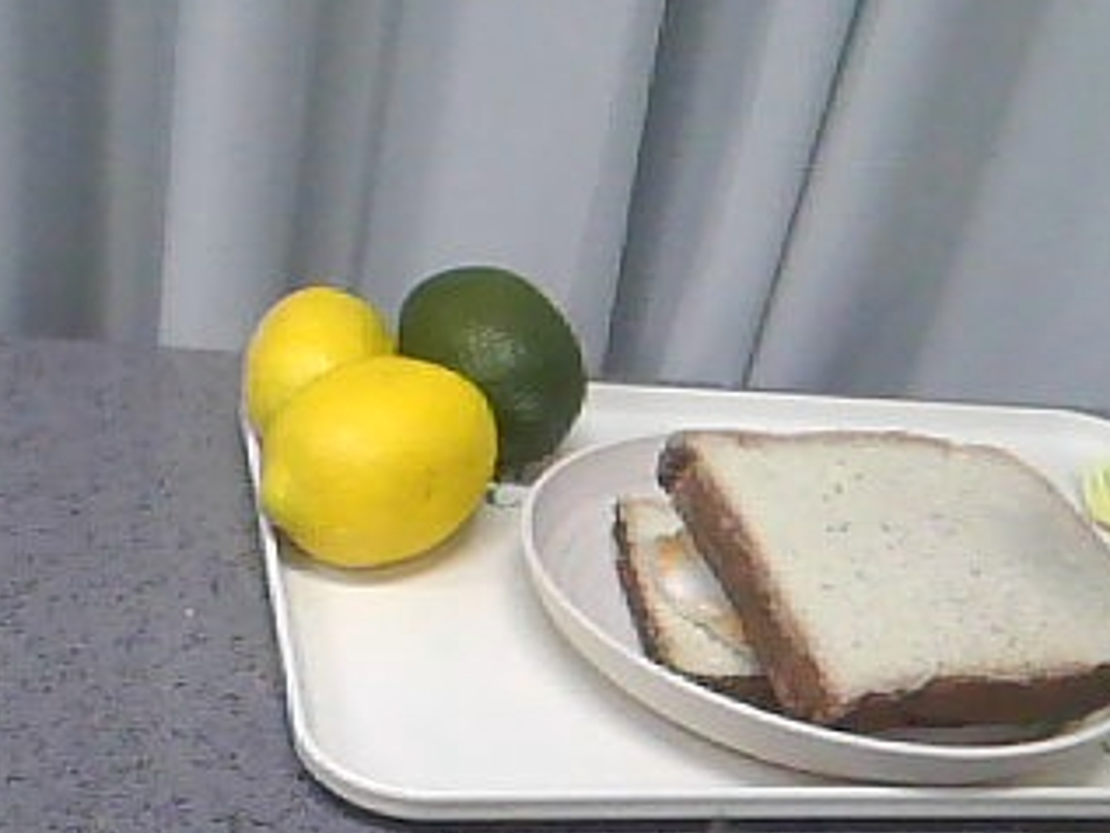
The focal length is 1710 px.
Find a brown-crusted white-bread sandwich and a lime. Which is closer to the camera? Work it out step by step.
Brown-crusted white-bread sandwich: pixel (915, 582), depth ≈ 49.0 cm
Lime: pixel (477, 320), depth ≈ 58.8 cm
Depths: 49.0 < 58.8
Closer: brown-crusted white-bread sandwich
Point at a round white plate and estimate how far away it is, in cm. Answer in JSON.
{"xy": [572, 502], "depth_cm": 58.7}
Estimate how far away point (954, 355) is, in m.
0.80
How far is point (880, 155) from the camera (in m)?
0.70
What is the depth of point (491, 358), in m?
0.58
